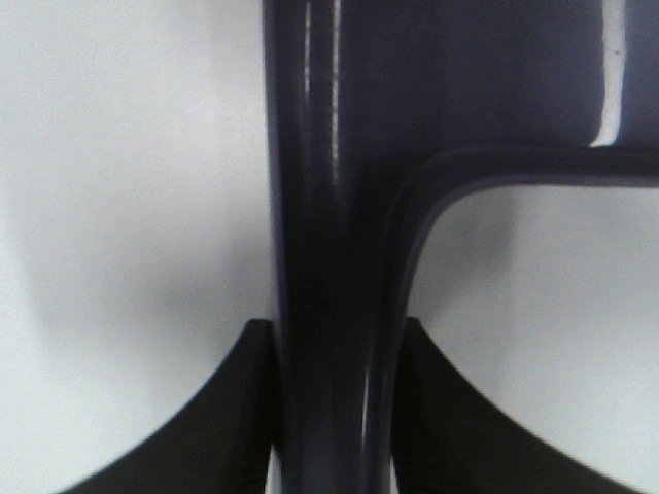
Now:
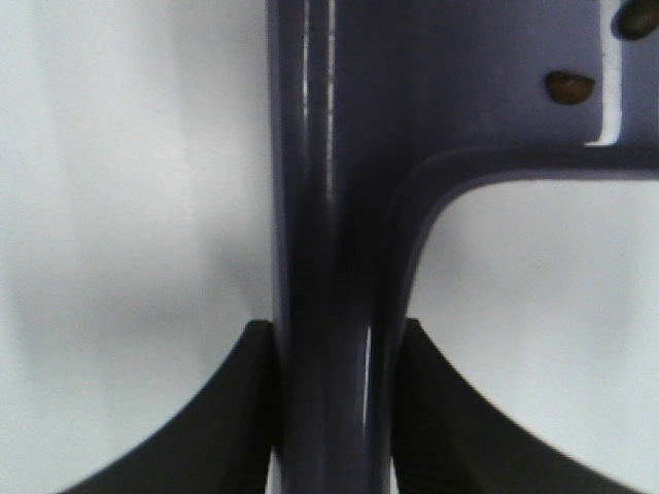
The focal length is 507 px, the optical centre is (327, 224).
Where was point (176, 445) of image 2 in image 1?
on the gripper
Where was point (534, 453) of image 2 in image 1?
on the gripper
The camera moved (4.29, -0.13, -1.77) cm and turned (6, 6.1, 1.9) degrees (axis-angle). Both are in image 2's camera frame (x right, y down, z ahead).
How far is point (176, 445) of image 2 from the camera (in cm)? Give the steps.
Match in image 1: it moves with the camera, so can't triangulate
Estimated depth ≈ 7.1 cm
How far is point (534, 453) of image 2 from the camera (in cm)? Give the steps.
Match in image 1: it moves with the camera, so can't triangulate
Estimated depth ≈ 6.9 cm
